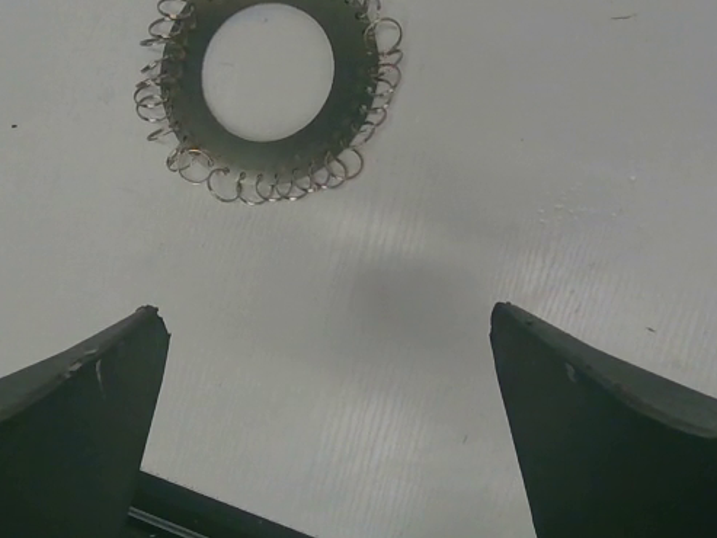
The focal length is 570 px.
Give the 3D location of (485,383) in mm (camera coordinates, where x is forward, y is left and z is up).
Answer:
(336, -73, -66)

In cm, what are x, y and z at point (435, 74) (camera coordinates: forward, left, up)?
(33.3, -4.5, 11.4)

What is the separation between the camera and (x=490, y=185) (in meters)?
0.331

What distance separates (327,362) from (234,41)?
0.683ft

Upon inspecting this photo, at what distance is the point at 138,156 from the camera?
0.359m

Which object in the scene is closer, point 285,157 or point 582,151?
point 582,151

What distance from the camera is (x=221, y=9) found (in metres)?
0.348

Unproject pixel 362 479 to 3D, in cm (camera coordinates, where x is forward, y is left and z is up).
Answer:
(34.8, -0.2, -12.7)

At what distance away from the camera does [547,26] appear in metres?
0.324

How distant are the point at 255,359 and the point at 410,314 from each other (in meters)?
0.101

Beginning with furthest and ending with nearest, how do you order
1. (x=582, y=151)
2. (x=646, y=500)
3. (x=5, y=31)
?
(x=5, y=31) > (x=582, y=151) > (x=646, y=500)

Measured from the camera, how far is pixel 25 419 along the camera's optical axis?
8.0 centimetres

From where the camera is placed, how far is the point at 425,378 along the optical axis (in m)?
0.340

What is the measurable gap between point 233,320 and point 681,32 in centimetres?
30.7

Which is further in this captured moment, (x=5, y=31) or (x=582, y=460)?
(x=5, y=31)

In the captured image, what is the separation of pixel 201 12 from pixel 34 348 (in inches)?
9.80

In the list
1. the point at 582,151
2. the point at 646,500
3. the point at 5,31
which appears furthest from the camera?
the point at 5,31

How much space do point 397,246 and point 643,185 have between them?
0.462 ft

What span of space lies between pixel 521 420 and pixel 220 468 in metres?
0.277

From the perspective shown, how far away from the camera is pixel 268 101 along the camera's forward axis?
34.6 cm

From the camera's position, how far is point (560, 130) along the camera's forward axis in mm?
325

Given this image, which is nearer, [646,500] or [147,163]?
[646,500]

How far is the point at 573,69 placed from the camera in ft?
1.059
